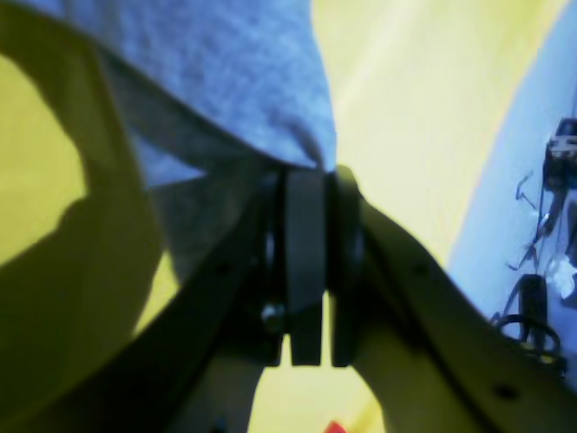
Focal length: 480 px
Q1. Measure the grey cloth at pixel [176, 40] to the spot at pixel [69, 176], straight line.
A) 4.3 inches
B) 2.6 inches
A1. B)

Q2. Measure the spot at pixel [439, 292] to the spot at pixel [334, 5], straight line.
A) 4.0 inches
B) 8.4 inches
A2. B)

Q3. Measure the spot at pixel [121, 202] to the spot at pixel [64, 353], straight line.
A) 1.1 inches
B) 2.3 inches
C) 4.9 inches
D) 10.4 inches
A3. B)

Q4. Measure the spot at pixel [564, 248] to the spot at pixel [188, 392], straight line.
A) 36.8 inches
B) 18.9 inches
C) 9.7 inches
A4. A)

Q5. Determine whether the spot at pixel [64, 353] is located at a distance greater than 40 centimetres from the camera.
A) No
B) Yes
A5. A)

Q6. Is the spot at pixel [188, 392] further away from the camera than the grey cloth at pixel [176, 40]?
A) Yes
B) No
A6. B)

